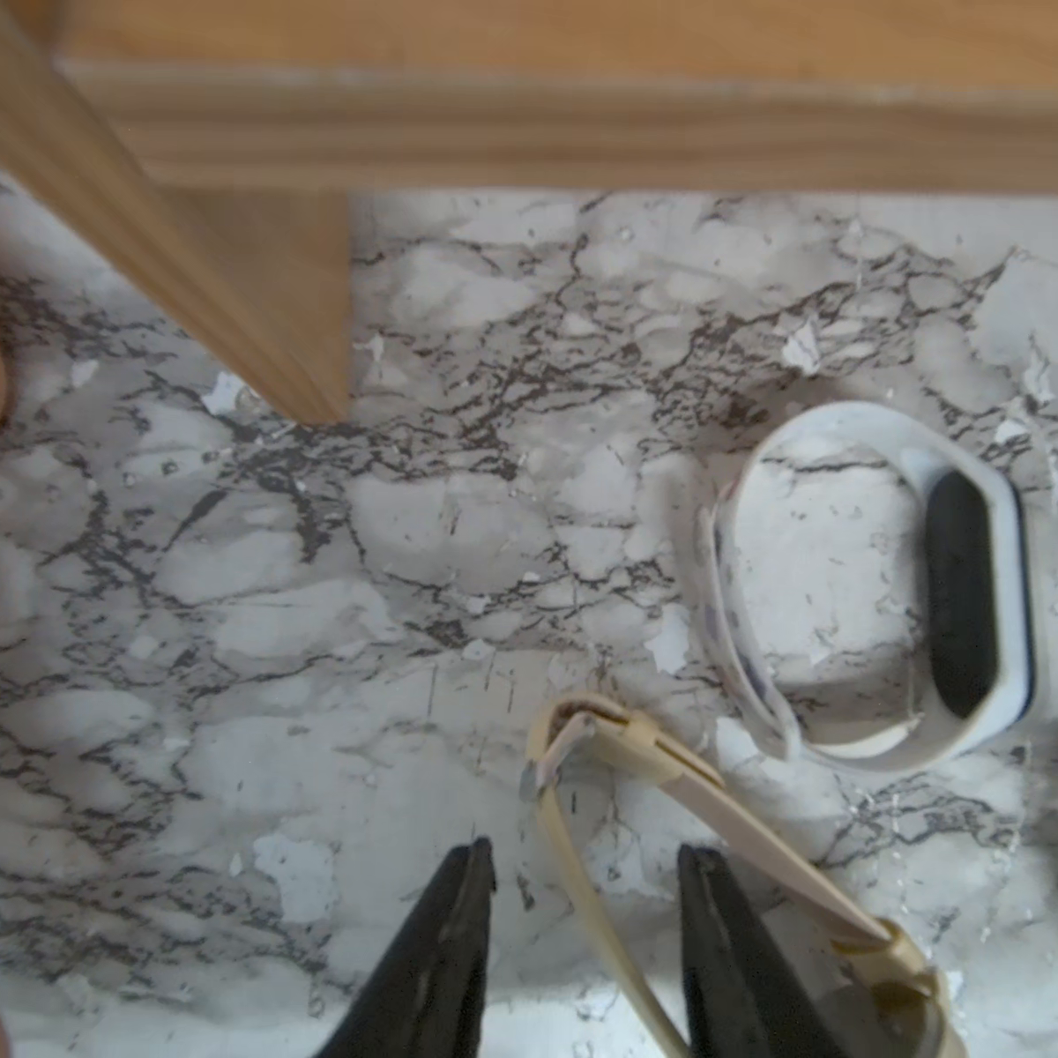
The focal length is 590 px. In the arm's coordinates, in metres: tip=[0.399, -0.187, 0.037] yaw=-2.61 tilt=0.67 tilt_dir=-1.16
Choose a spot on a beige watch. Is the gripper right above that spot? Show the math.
Beige watch: at (643, 760)
Where the gripper would land: (569, 835)
Gap right in the picture ≈ 0.014 m
Gap up in the picture ≈ 0.014 m
Picture right, in the arm's axes = (cos(yaw), sin(yaw)) = (cos(-2.61), sin(-2.61)) = (-0.862, -0.507)
Picture up, in the arm's axes = (-sin(yaw), cos(yaw)) = (0.507, -0.862)
Move = gap right × picture right + gap up × picture up = 0.014 × (-0.862, -0.507) + 0.014 × (0.507, -0.862) = (-0.005, -0.019) m
New position = tip + move = (0.399, -0.187) + (-0.005, -0.019) = (0.394, -0.206) m
Length of the move = √((-0.005)² + (-0.019)²) = 0.01965 m
Lined up (within 0.02 m)? 0.01965 < 0.02, so yes
